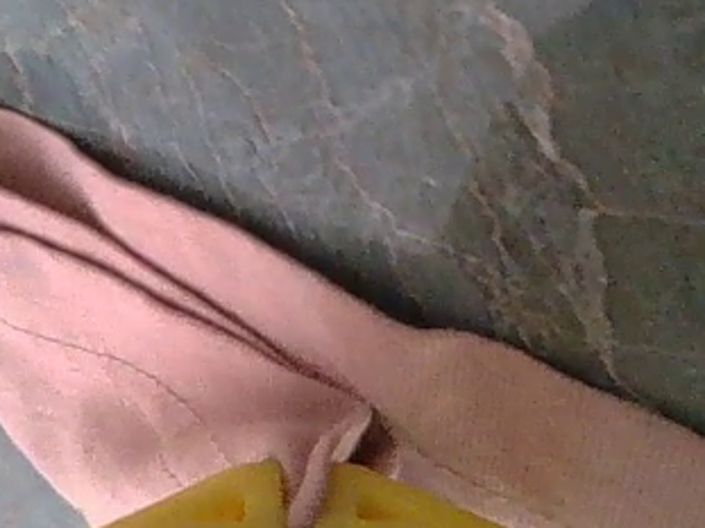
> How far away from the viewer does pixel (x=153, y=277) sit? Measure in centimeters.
Depth: 11.3 centimeters.
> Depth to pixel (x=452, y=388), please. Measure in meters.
Roughly 0.090 meters from the viewpoint.
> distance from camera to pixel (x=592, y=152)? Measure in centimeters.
About 6.5 centimeters from the camera.
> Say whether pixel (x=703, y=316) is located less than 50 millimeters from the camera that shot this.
no
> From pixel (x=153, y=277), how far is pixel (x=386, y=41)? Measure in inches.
I'd say 2.2 inches.
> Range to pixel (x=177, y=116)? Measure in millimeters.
The camera is 95 millimeters from pixel (x=177, y=116).
